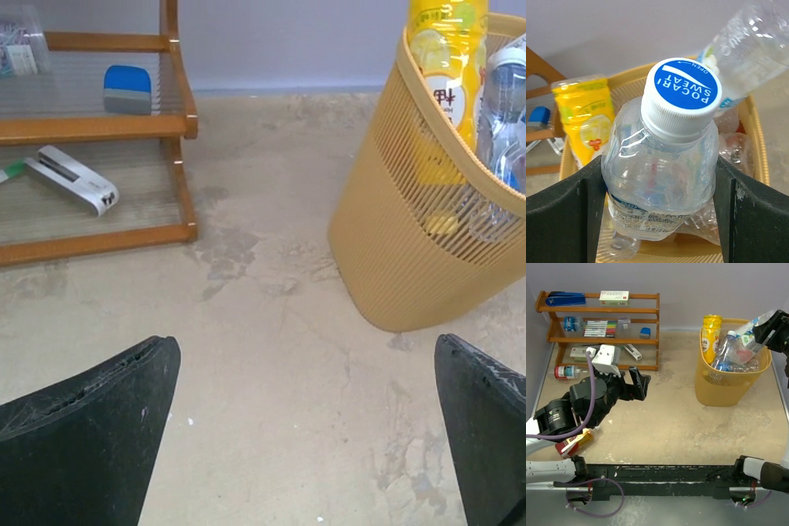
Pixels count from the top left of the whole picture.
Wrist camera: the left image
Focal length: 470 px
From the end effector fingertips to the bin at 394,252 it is 0.36 m.
